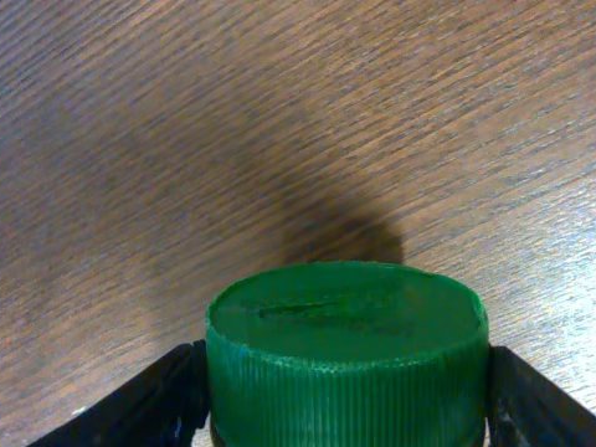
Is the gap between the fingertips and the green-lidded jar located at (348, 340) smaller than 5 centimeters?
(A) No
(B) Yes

(B) Yes

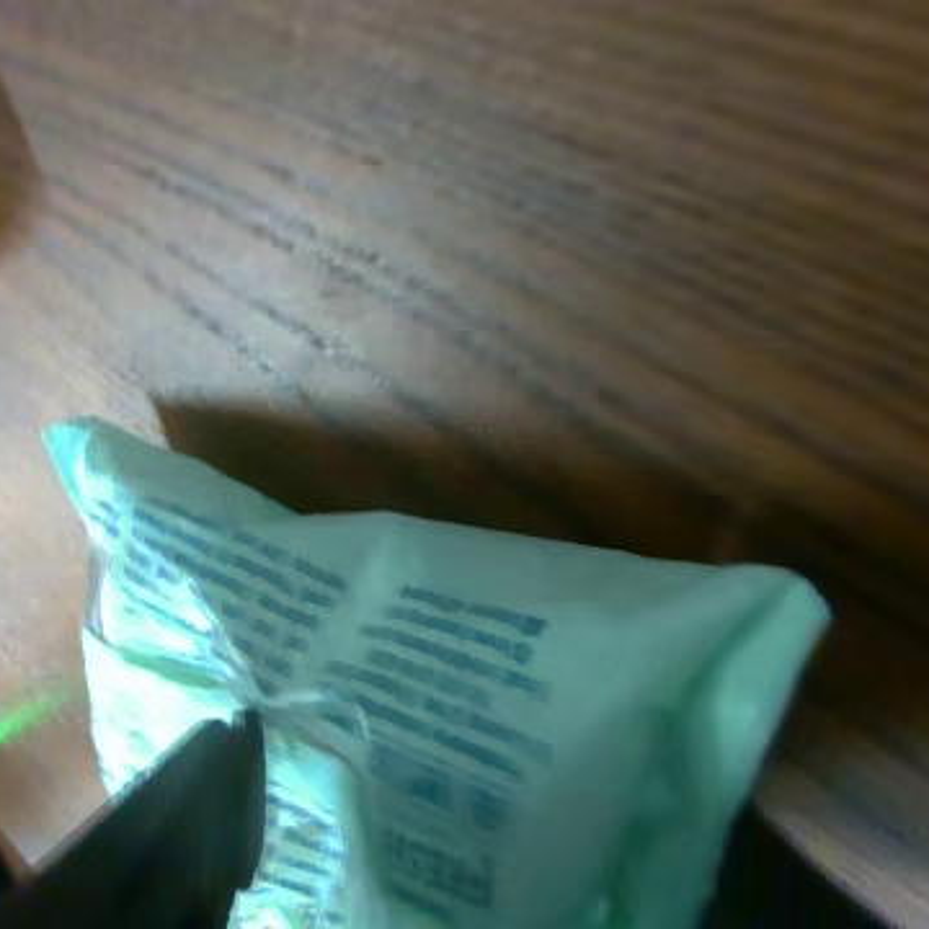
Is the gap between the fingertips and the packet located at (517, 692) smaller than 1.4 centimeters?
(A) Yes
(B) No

(B) No

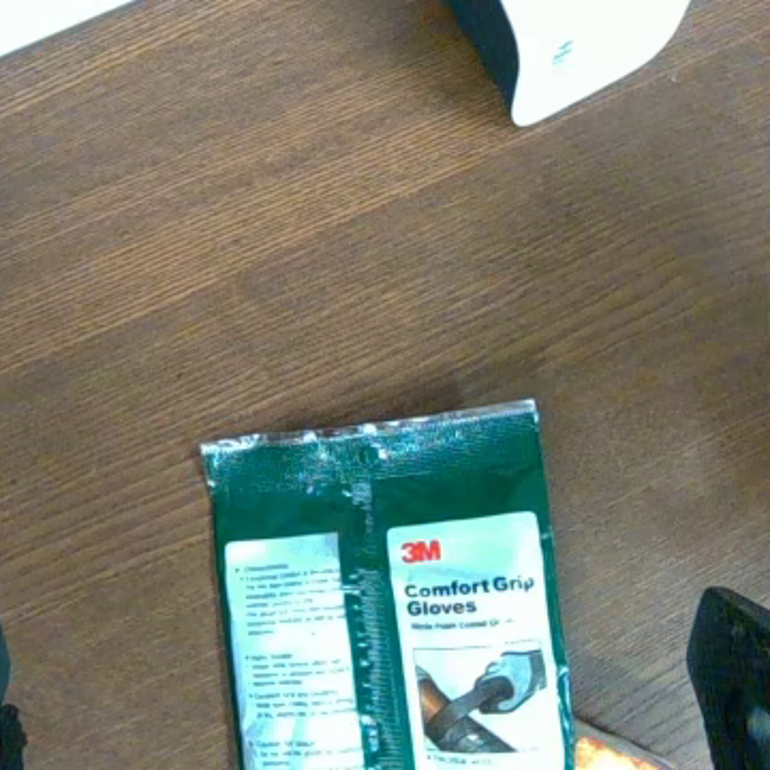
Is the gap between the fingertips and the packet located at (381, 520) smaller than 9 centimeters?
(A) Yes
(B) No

(B) No

